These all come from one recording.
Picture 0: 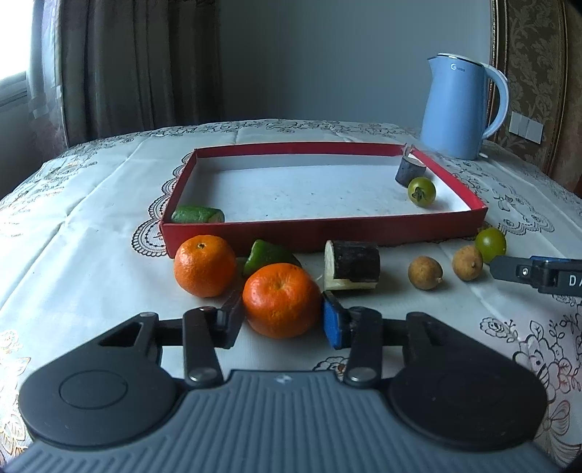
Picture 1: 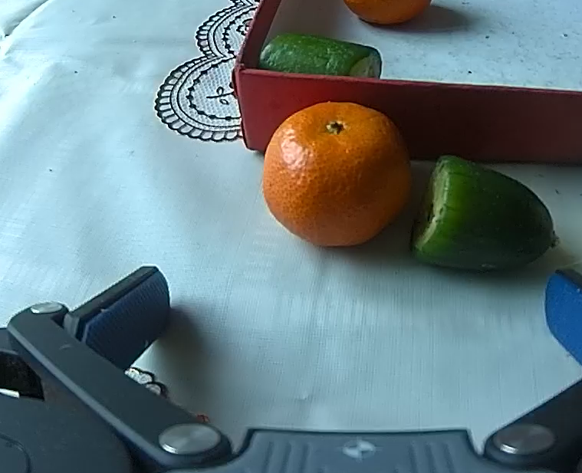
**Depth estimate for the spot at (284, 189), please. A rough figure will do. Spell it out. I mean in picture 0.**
Thirty centimetres.

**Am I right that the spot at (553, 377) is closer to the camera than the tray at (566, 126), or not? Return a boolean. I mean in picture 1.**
True

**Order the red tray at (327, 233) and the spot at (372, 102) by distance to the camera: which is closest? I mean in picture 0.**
The red tray at (327, 233).

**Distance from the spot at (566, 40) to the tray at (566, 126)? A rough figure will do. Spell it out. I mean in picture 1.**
Ten centimetres.

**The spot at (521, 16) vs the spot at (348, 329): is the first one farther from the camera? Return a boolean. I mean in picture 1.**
True

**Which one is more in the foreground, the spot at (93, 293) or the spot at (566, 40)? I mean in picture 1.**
The spot at (93, 293).

